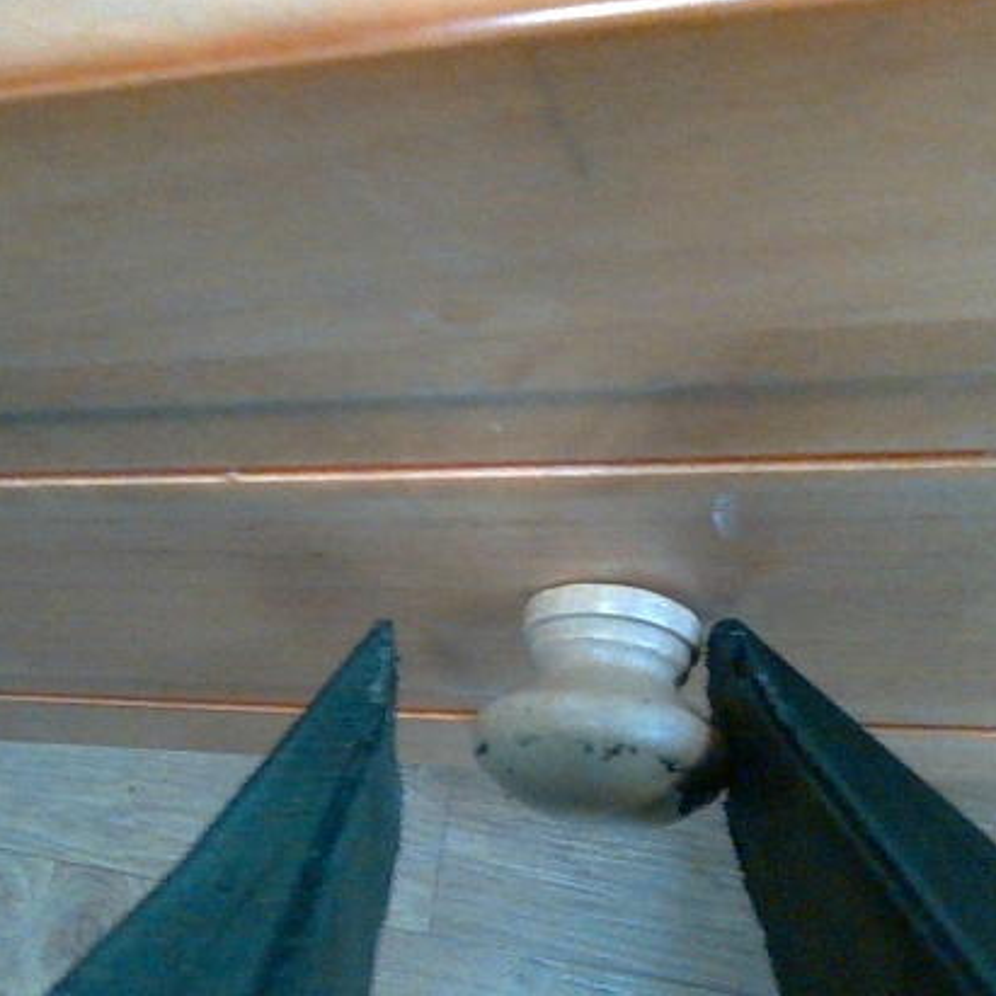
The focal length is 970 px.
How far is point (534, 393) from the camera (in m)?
0.072
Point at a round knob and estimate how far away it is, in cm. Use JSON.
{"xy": [599, 735], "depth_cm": 8.6}
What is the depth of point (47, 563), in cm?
10.8
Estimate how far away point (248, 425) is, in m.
0.080
